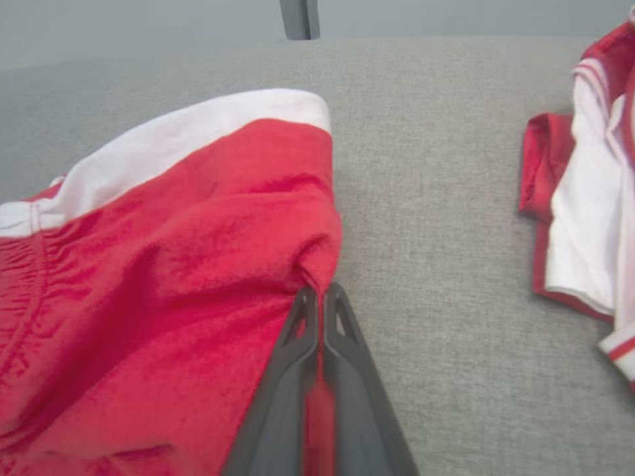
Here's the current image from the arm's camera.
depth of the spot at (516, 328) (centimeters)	13
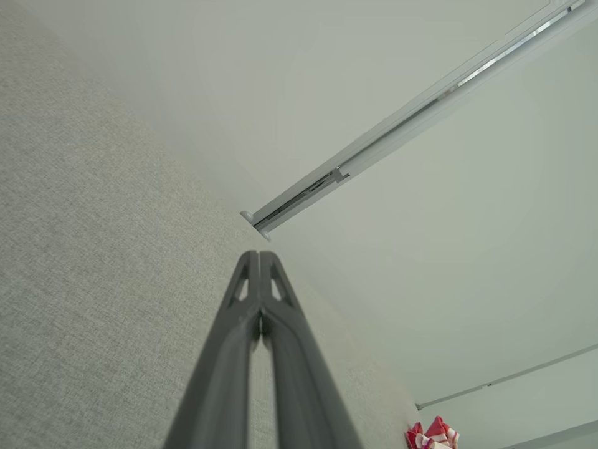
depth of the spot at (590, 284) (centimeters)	97
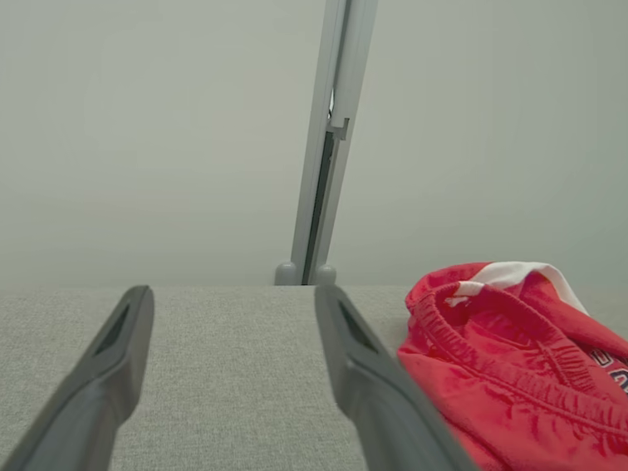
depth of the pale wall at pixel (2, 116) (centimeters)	55
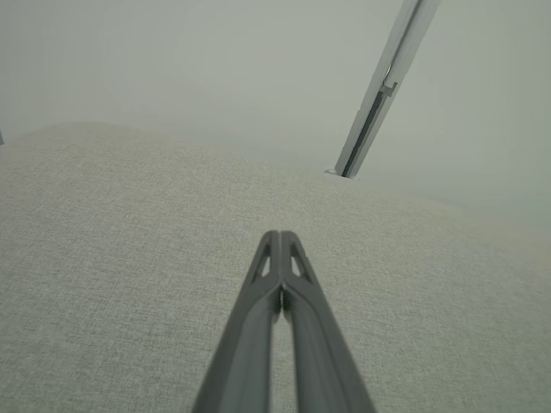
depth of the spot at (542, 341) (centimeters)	26
